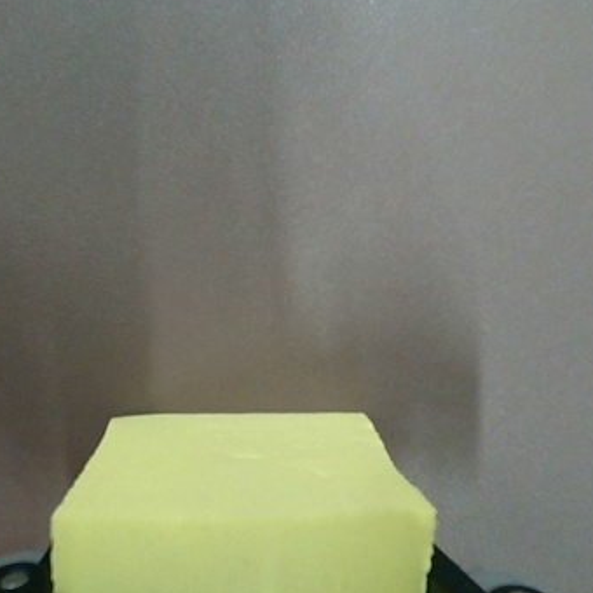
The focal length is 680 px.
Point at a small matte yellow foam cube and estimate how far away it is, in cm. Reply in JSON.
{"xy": [243, 557], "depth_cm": 10.9}
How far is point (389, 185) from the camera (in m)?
0.16
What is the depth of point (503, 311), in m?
0.17
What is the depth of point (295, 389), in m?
0.17
